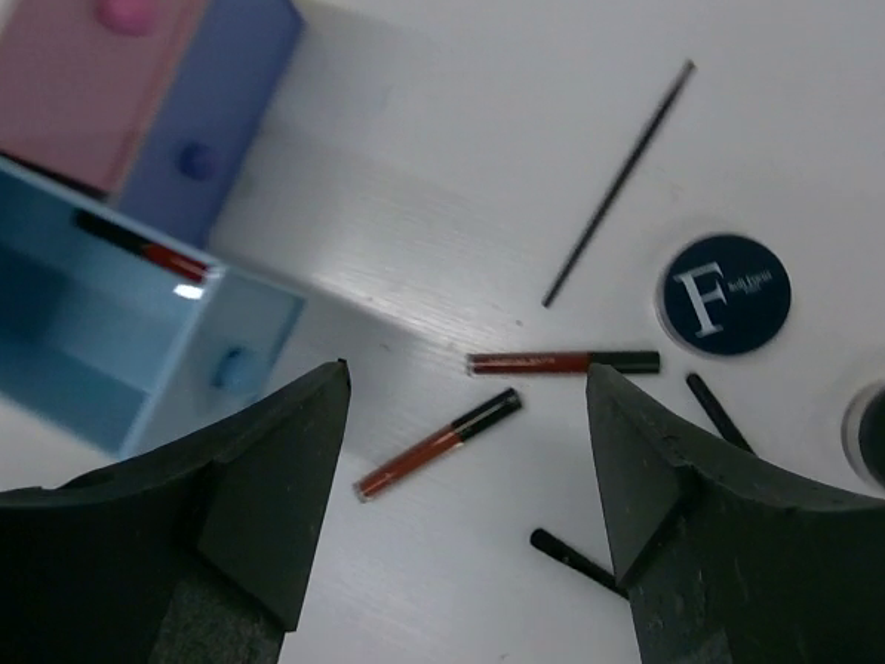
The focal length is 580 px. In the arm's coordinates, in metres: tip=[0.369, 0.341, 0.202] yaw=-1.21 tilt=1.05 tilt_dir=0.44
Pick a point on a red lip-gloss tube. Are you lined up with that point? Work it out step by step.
Red lip-gloss tube: pixel (541, 360)
Spot straight below the gripper: (523, 394)
Offset right in the image ≈ 0.010 m
Offset up in the image ≈ 0.019 m
Image right, in the arm's axes = (cos(yaw), sin(yaw)) = (cos(-1.21), sin(-1.21)) = (0.353, -0.936)
Image up, in the arm's axes = (-sin(yaw), cos(yaw)) = (0.936, 0.353)
Move = offset right × image right + offset up × image up = 0.010 × (0.353, -0.936) + 0.019 × (0.936, 0.353) = (0.021, -0.003) m
Target = tip + move = (0.369, 0.341) + (0.021, -0.003) = (0.390, 0.338) m
Length of the move = √(0.021² + (-0.003)²) = 0.021 m
Lined up (within 0.02 m)? 0.021 ≥ 0.02, so no
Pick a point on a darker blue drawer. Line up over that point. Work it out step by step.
Darker blue drawer: pixel (196, 145)
Spot straight below the gripper: (523, 394)
Offset right in the image ≈ -0.173 m
Offset up in the image ≈ 0.133 m
Image right, in the arm's axes = (cos(yaw), sin(yaw)) = (cos(-1.21), sin(-1.21)) = (0.353, -0.936)
Image up, in the arm's axes = (-sin(yaw), cos(yaw)) = (0.936, 0.353)
Move = offset right × image right + offset up × image up = -0.173 × (0.353, -0.936) + 0.133 × (0.936, 0.353) = (0.063, 0.209) m
Target = tip + move = (0.369, 0.341) + (0.063, 0.209) = (0.432, 0.550) m
Length of the move = √(0.063² + 0.209²) = 0.218 m
Lined up to begin with (within 0.02 m)? 0.218 ≥ 0.02, so no
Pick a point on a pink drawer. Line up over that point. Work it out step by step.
Pink drawer: pixel (100, 27)
Spot straight below the gripper: (523, 394)
Offset right in the image ≈ -0.163 m
Offset up in the image ≈ 0.146 m
Image right, in the arm's axes = (cos(yaw), sin(yaw)) = (cos(-1.21), sin(-1.21)) = (0.353, -0.936)
Image up, in the arm's axes = (-sin(yaw), cos(yaw)) = (0.936, 0.353)
Move = offset right × image right + offset up × image up = -0.163 × (0.353, -0.936) + 0.146 × (0.936, 0.353) = (0.079, 0.204) m
Target = tip + move = (0.369, 0.341) + (0.079, 0.204) = (0.448, 0.545) m
Length of the move = √(0.079² + 0.204²) = 0.219 m
Lined up to begin with (within 0.02 m)? 0.219 ≥ 0.02, so no
